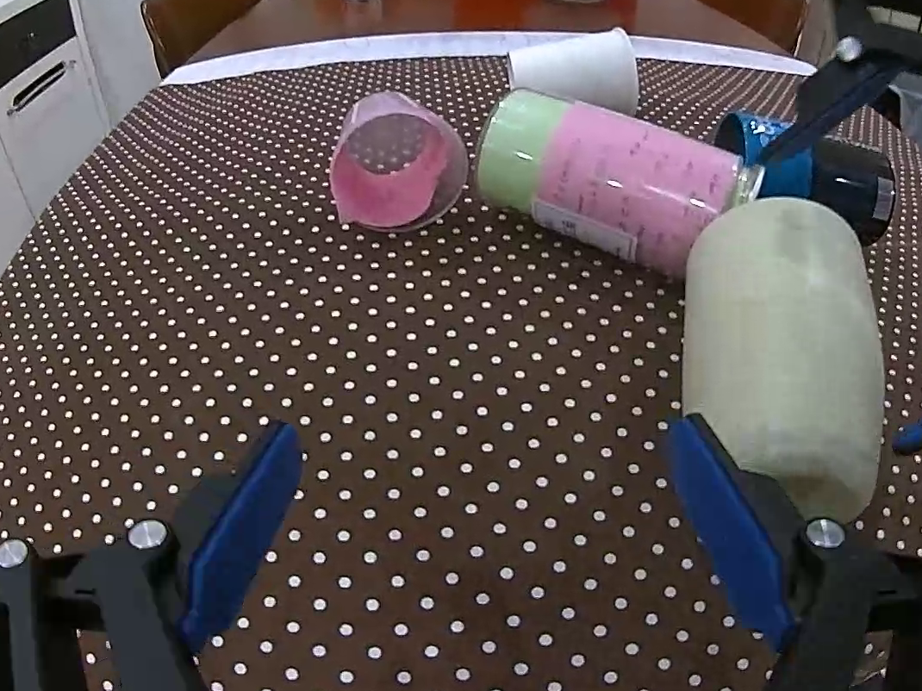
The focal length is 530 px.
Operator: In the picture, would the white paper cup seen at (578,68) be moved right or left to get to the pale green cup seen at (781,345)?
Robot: right
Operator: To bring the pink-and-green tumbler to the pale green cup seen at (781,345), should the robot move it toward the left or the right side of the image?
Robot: right
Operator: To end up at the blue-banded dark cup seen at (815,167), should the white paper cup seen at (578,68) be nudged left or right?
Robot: right
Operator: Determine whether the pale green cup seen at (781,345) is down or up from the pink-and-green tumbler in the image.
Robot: down
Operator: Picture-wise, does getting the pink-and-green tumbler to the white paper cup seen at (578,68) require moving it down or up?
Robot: up
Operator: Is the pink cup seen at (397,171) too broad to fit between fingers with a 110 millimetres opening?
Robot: no
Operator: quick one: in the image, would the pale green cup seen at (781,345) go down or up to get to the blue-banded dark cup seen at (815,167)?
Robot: up
